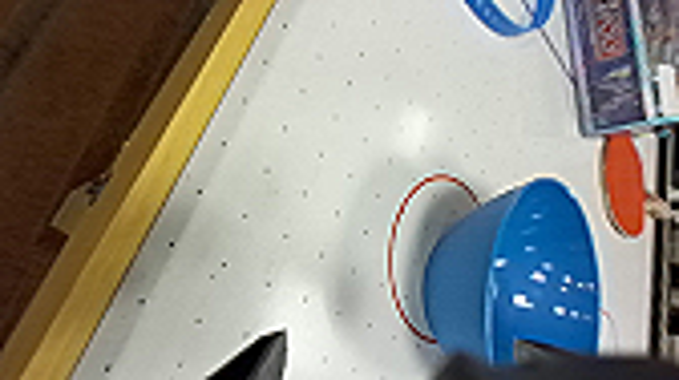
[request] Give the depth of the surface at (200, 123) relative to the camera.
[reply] 15.5cm
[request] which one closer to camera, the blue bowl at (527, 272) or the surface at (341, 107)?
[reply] the surface at (341, 107)
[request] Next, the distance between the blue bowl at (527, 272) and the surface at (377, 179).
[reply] 16.2cm
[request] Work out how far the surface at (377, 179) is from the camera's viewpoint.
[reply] 23.8cm
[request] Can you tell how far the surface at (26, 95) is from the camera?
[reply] 73.1cm
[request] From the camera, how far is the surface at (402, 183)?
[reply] 25.3cm
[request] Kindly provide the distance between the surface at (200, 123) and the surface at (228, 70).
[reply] 2.9cm
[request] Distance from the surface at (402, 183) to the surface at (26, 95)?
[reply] 84.2cm
